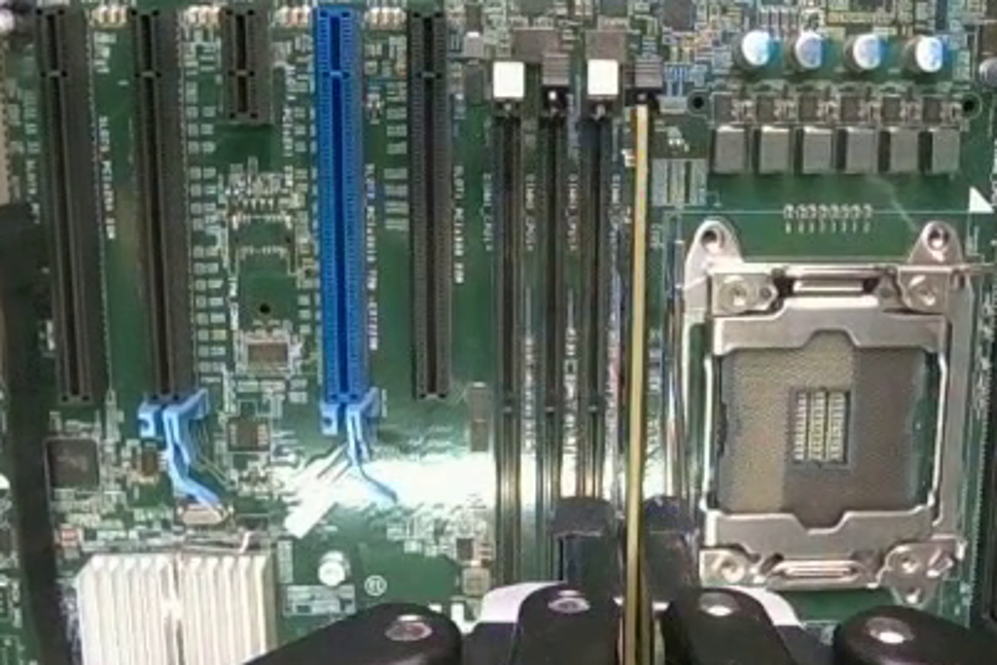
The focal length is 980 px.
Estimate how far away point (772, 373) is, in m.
0.243
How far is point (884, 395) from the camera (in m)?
0.246
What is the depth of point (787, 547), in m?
0.247
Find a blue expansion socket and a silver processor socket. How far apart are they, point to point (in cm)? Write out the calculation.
Blue expansion socket: at (338, 199), depth ≈ 22.7 cm
Silver processor socket: at (819, 423), depth ≈ 24.6 cm
Gap across the image ≈ 13.0 cm
Depth gap = 24.6 − 22.7 = 1.9 cm
Total distance = √(gap across the image² + depth gap²) = √(13.0² + 1.9²) = 13.1 cm
